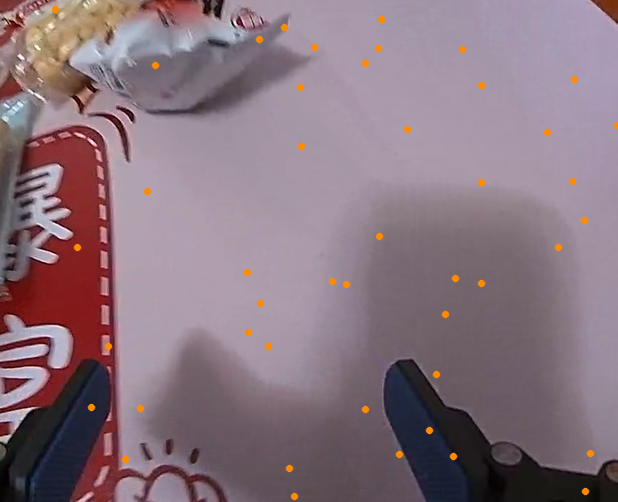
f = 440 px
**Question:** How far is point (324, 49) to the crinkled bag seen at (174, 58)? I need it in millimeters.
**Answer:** 111 mm

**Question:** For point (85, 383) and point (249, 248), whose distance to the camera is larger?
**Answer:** Point (249, 248)

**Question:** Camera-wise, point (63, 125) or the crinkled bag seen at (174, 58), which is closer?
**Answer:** The crinkled bag seen at (174, 58)

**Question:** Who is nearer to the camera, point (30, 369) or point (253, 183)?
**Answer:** Point (30, 369)

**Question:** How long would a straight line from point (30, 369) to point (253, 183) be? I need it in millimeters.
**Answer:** 128 mm

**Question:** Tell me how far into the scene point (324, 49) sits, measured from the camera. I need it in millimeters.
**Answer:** 244 mm

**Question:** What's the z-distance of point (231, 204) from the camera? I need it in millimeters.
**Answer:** 186 mm

